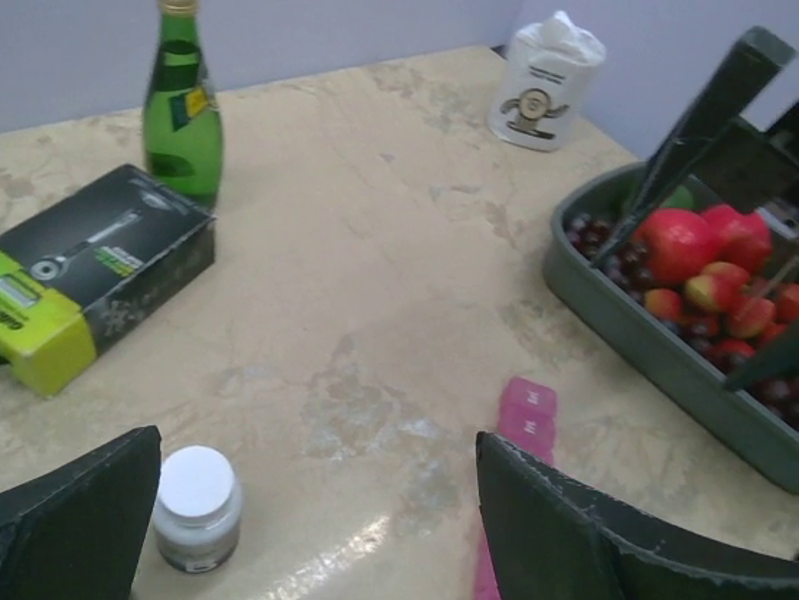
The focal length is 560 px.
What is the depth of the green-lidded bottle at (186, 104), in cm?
42.2
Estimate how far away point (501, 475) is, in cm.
12.4
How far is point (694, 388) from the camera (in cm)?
46.5
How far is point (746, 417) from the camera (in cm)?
44.0
